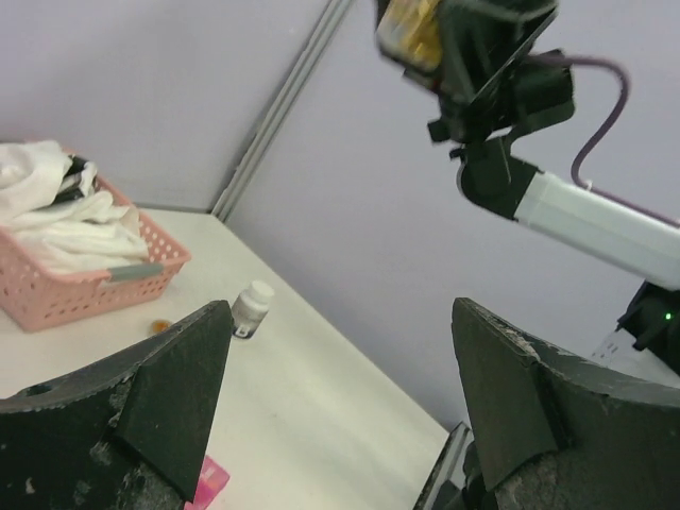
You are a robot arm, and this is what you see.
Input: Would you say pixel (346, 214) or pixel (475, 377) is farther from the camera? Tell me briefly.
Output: Pixel (346, 214) is more distant.
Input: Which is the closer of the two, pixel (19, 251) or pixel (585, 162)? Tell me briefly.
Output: Pixel (19, 251) sits closer.
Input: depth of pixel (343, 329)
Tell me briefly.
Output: 92.1 cm, roughly.
